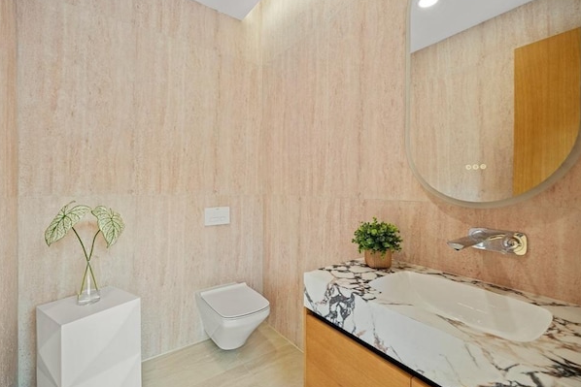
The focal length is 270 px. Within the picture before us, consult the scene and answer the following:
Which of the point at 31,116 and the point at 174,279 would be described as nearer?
the point at 31,116

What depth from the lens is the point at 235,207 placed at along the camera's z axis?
2248 mm

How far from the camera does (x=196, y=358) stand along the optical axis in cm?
191

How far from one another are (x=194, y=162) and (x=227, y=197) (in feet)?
1.23

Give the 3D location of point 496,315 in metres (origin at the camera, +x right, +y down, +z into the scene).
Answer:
(0.66, 0.39, 0.89)

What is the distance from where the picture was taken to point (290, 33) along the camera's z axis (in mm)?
1986

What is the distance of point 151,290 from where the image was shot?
190cm

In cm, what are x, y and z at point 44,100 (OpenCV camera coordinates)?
(-138, -52, 152)

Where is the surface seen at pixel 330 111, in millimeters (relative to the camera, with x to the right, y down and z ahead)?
(248, -510, 1676)

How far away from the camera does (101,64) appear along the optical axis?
1679 mm

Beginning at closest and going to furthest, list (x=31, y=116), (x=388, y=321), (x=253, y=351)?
(x=388, y=321)
(x=31, y=116)
(x=253, y=351)

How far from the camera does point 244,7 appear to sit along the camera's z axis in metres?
2.06

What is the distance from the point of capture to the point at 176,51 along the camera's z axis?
1.94 m

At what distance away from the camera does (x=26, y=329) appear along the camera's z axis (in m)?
1.50

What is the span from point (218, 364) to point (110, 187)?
1.35 metres

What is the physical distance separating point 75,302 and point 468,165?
2041mm

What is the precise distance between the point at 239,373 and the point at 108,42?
88.3 inches

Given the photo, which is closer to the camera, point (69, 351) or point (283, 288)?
point (69, 351)

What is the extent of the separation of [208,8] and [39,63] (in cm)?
118

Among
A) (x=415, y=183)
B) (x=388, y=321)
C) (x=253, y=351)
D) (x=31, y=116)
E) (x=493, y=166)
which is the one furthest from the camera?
(x=253, y=351)

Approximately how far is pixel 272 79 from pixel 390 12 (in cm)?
107

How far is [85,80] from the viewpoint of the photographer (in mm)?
1636

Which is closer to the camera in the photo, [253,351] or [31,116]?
[31,116]
